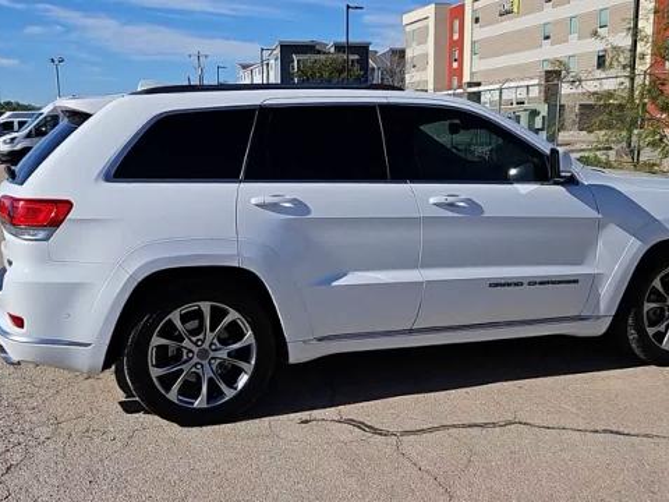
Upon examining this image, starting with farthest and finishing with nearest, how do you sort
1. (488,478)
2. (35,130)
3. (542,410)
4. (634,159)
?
1. (35,130)
2. (634,159)
3. (542,410)
4. (488,478)

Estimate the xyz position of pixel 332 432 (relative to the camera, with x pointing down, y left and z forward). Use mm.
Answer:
(989, 10, 4040)

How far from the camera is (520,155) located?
459 centimetres

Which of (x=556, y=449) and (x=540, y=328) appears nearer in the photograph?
(x=556, y=449)

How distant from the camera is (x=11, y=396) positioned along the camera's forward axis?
4.58 m

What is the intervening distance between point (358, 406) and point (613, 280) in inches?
72.1

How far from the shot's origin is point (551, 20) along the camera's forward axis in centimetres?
6199

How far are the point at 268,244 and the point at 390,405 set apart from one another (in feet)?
4.03

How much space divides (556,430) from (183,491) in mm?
1990

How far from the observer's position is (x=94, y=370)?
13.2ft

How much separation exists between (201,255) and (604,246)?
2.53 metres

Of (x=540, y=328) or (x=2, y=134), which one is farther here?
(x=2, y=134)

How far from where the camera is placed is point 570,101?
1916 inches

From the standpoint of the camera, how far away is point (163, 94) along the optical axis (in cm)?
424

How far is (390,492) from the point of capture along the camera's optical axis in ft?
11.1

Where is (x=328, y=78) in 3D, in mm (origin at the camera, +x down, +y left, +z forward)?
(-14625, 516, 63126)

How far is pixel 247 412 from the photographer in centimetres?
432

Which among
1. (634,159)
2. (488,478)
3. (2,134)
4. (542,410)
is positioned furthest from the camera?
(2,134)

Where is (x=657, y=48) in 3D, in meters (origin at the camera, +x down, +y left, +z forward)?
(-3.90, -6.19, 13.97)

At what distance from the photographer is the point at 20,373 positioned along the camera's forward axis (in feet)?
16.4

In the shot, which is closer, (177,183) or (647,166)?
(177,183)

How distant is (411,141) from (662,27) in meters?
11.8

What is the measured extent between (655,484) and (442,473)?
0.99 meters
